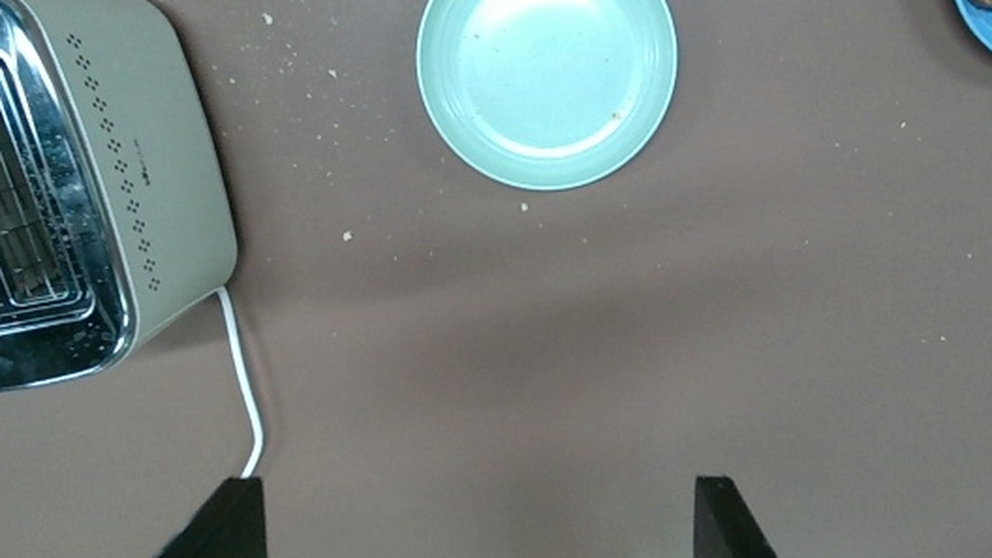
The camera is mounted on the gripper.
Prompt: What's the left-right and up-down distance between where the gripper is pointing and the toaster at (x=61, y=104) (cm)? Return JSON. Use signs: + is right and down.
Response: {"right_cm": -25.9, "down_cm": -10.4}

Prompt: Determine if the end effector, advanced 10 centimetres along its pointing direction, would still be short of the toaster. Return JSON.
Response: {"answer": true}

